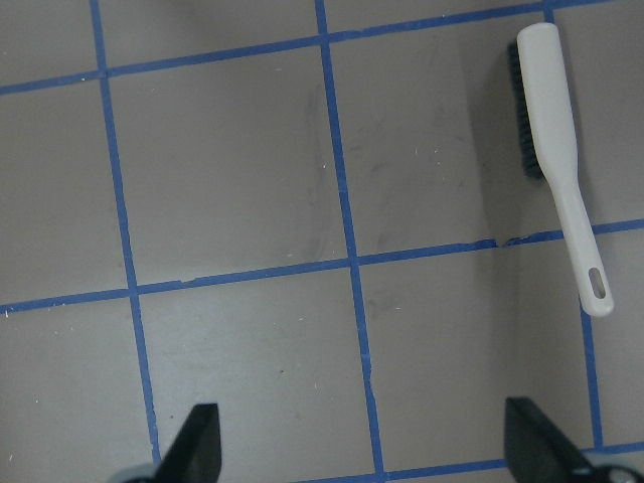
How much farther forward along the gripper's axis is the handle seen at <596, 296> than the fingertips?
254 mm
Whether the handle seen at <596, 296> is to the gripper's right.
yes
